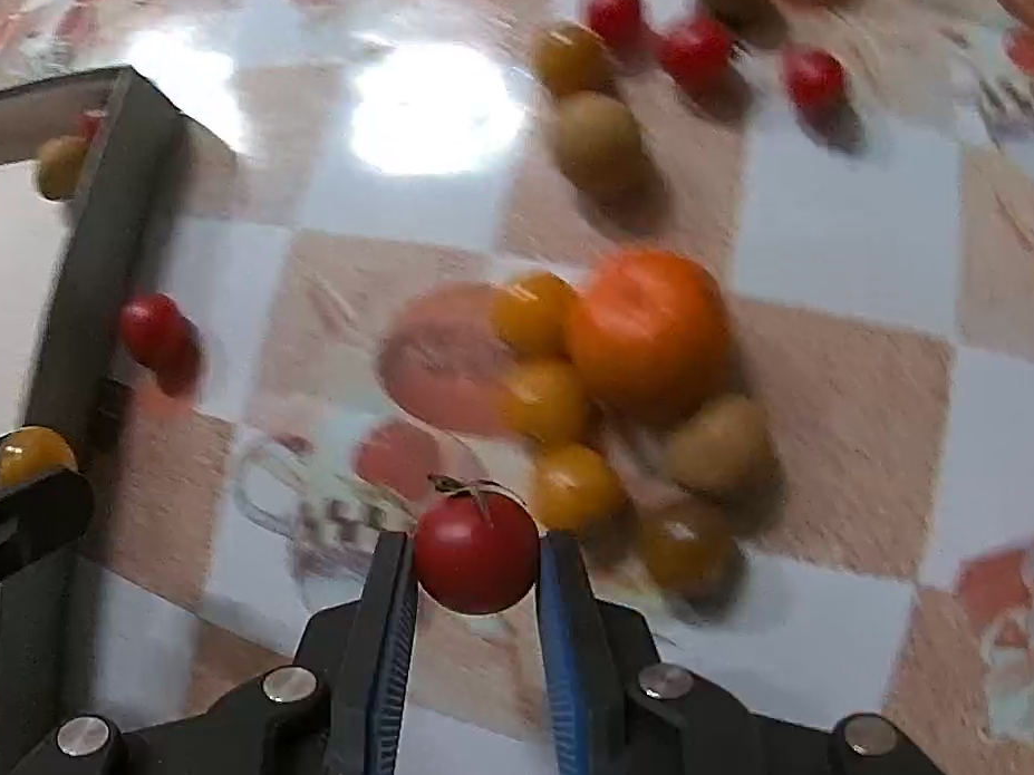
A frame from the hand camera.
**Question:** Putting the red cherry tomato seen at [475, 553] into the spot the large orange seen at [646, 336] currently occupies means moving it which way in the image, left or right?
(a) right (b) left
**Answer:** a

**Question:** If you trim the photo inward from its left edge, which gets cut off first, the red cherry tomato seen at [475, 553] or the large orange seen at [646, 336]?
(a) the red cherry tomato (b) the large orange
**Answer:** a

